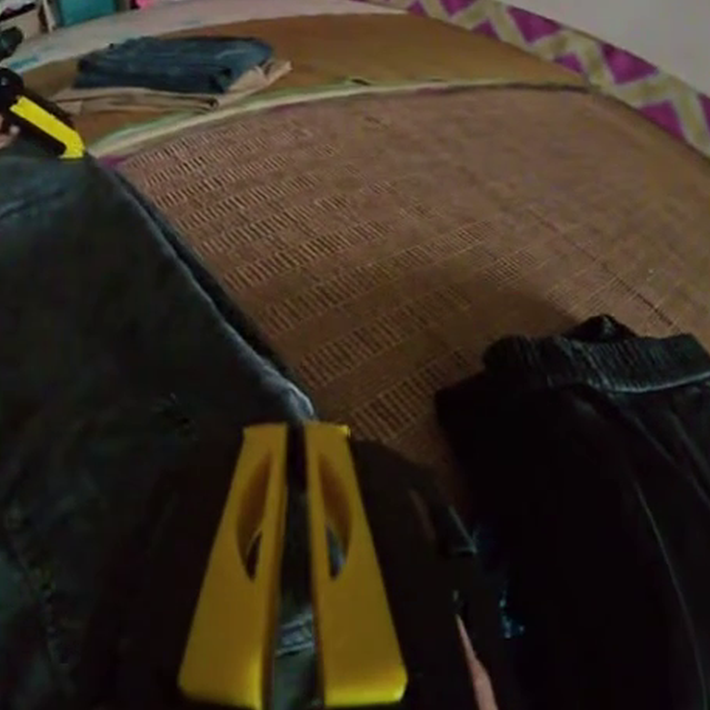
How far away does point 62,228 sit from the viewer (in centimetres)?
43.9

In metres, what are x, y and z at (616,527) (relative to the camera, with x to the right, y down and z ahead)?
(0.147, 0.088, 0.209)

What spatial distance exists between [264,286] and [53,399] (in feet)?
0.691

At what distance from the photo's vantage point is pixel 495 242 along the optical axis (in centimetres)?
50.7

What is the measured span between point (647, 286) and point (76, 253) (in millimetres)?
679

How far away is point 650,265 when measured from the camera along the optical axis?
1.800ft

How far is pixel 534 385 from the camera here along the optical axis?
0.280 meters

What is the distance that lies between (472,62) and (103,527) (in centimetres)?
140.3

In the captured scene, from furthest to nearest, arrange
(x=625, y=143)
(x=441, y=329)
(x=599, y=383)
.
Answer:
(x=625, y=143) → (x=441, y=329) → (x=599, y=383)

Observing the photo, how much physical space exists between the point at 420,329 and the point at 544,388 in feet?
0.469

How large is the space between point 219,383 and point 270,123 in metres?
0.531

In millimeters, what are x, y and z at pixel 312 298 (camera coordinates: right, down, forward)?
(-38, -52, 402)

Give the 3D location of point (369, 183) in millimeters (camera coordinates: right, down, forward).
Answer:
(22, -221, 557)

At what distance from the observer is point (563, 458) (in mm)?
249

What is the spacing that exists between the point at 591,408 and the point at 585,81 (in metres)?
1.624

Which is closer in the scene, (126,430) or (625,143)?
(126,430)

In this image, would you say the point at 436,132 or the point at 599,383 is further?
the point at 436,132

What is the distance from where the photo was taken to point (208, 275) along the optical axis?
0.395 metres

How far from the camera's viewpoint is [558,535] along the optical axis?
0.756ft

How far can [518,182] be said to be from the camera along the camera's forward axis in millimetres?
631

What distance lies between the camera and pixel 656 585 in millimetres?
181

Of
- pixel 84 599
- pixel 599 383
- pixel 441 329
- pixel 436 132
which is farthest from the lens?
pixel 436 132

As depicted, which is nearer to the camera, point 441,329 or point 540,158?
point 441,329
